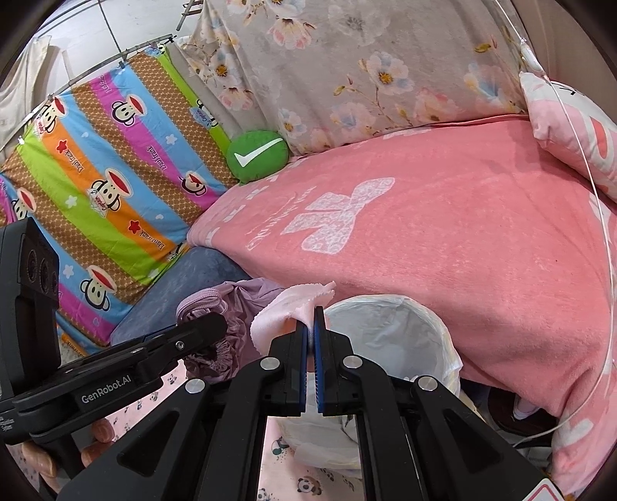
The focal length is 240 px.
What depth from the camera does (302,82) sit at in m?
0.80

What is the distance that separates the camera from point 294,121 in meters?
1.01

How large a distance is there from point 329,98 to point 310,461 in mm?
1076

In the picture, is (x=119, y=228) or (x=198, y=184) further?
(x=198, y=184)

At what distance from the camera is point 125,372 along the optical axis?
2.50 inches

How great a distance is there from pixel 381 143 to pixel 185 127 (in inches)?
38.86

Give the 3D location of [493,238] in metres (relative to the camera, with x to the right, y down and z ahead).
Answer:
(0.262, -0.030, 0.267)

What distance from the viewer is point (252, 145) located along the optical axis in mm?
1178

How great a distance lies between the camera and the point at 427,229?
0.35 meters

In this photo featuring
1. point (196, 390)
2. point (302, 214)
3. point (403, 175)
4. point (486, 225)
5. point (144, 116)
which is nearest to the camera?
point (196, 390)

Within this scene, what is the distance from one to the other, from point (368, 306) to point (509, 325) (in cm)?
21.2

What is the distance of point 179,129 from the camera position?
3.205 feet

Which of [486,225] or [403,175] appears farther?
[403,175]

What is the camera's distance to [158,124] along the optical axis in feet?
2.92

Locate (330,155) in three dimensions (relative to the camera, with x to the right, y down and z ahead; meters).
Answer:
(0.085, -0.434, 0.933)

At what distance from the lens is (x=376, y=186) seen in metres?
0.54

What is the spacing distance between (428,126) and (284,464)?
0.99 metres
